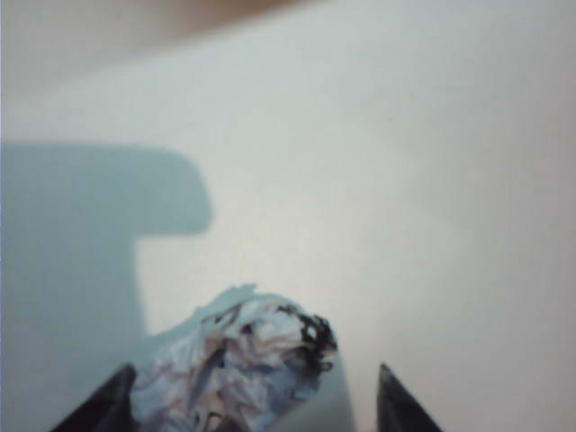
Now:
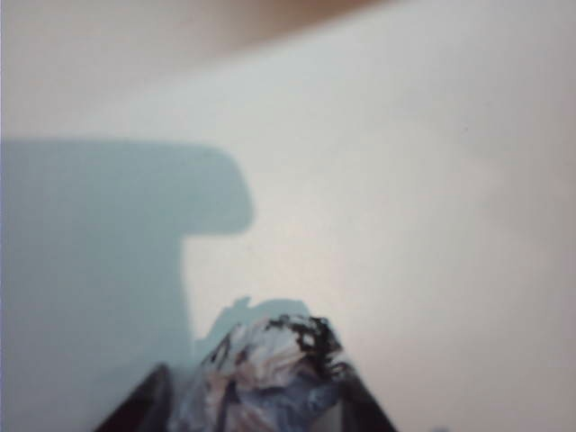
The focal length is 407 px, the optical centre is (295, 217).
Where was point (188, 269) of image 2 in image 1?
[143, 271]
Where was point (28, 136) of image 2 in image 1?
out of view
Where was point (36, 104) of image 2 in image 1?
out of view
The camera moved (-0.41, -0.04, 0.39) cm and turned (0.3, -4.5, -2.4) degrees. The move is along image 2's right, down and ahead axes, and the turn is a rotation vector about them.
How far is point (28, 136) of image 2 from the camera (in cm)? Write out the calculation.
Match in image 1: out of view, so can't triangulate
Depth by eye ≈ 10.9 cm
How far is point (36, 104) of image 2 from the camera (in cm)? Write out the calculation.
Match in image 1: out of view, so can't triangulate
Depth by eye ≈ 11.0 cm
